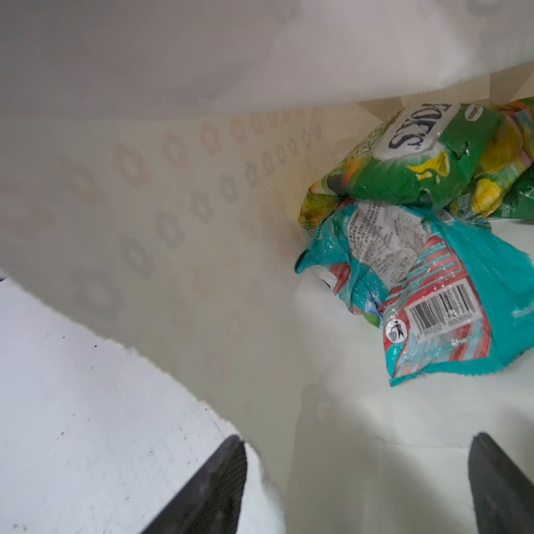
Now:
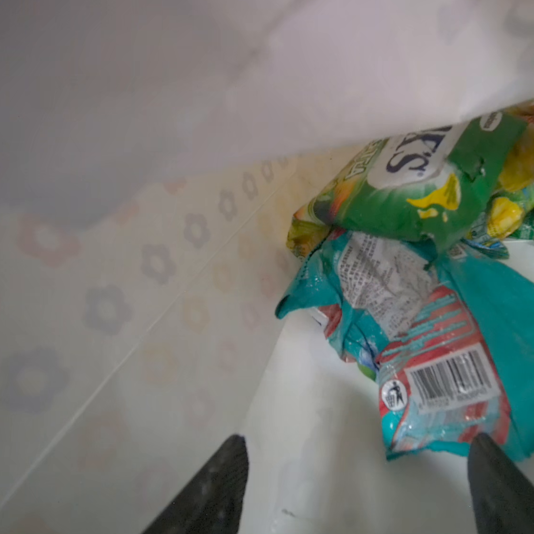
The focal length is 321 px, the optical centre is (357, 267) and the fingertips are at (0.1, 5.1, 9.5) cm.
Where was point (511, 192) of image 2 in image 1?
[491, 173]
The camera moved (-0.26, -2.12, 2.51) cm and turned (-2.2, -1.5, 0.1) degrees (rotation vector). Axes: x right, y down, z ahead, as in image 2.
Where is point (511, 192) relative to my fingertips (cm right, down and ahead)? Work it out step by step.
In image 1: (491, 173)
Lens distortion: small, but non-square pixels can throw off triangulation
Depth: about 16.7 cm
Right of the camera: about 8.0 cm
Down from the camera: about -3.6 cm
Offset = (right, down, depth) - fingertips = (8.0, -3.6, 16.7) - (0.1, 5.1, 9.5) = (7.9, -8.7, 7.2) cm
If I closed now, would that point be between the fingertips? no
